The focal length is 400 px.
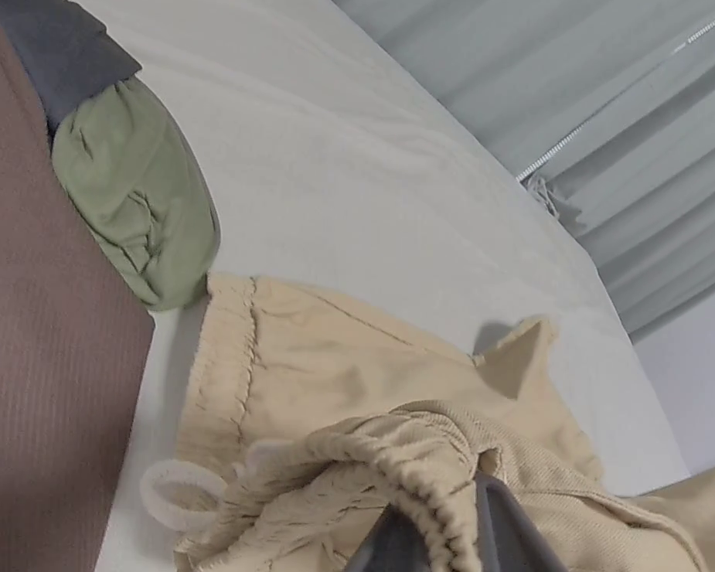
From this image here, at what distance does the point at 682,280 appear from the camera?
1.558 m

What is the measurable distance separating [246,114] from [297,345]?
24.6cm

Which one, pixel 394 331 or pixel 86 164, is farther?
pixel 394 331

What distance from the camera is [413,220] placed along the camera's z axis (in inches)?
19.30

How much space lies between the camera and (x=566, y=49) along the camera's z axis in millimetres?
949

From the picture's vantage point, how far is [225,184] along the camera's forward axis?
0.994 ft

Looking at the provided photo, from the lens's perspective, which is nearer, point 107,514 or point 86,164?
point 107,514

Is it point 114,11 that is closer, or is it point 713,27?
point 114,11

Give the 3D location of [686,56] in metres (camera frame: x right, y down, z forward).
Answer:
(1.001, -0.738, 0.870)

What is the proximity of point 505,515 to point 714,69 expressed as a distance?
5.169ft

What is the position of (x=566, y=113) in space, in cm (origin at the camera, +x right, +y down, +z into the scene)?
(65.2, -56.1, 110.1)

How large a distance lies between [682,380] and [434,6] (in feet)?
6.672

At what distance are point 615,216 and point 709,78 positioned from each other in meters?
0.655

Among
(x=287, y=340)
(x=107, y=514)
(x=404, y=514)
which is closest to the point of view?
(x=404, y=514)

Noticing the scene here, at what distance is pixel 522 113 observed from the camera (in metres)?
1.124

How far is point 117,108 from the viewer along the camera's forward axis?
0.693ft

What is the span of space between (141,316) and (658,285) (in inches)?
82.28

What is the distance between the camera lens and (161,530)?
0.160 metres

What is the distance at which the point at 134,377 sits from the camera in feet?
0.585

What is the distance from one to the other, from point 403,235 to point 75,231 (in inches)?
13.28

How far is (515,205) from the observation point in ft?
3.256

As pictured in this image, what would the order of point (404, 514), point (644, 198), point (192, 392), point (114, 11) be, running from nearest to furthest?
point (404, 514) < point (192, 392) < point (114, 11) < point (644, 198)

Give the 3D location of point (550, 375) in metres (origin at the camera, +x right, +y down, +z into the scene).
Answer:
(0.267, 0.129, 0.514)
